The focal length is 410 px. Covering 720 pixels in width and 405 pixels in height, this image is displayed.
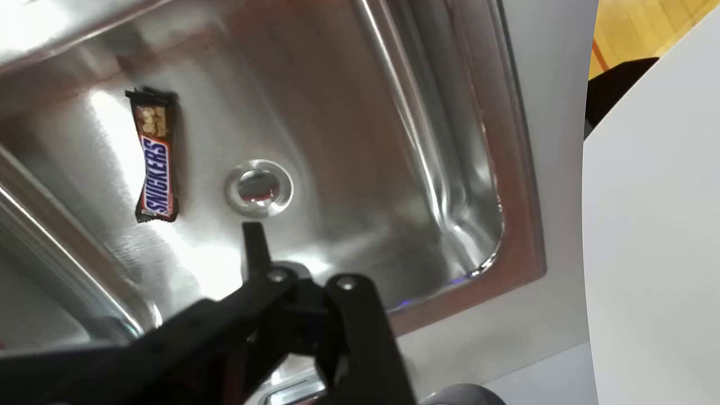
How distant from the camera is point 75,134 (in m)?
0.330

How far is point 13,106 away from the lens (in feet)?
1.022

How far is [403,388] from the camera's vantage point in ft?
0.247

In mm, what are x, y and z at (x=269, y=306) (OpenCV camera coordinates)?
(-25, 27, 109)

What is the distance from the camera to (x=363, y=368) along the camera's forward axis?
81mm

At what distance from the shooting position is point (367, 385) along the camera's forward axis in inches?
3.05

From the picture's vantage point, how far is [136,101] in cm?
31.5

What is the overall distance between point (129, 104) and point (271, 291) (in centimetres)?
27.8

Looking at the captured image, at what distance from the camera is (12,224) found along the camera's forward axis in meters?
0.334

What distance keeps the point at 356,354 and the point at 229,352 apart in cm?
3.2

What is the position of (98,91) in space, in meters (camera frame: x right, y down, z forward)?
(-0.202, -0.086, 0.315)

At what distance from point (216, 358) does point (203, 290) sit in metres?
0.347

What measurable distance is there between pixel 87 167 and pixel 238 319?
31.8 cm

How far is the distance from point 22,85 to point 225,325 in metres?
0.323

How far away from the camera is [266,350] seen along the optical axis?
0.115m

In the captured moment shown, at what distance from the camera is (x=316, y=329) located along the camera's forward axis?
95 millimetres

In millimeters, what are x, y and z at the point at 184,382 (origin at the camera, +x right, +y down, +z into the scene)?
(-35, 35, 82)
